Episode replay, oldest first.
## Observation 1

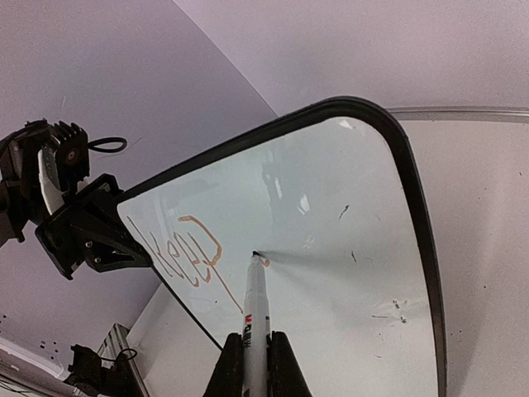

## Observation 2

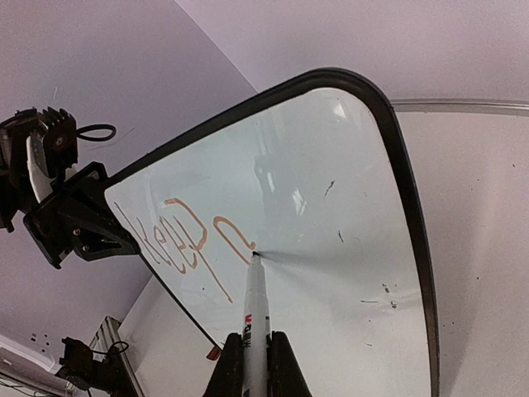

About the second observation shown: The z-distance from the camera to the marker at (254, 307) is ten centimetres.
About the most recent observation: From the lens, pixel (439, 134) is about thirty-eight centimetres away.
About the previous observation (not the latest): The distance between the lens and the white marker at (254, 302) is ten centimetres.
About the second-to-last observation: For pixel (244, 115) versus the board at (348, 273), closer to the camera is the board at (348, 273).
